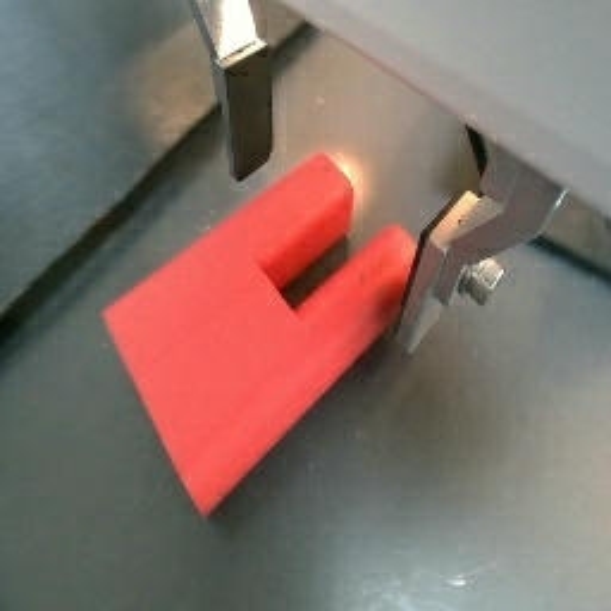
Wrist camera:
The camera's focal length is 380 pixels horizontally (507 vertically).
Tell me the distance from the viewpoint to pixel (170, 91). 19cm
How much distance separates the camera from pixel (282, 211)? 15cm
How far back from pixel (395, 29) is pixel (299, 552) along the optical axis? 5cm
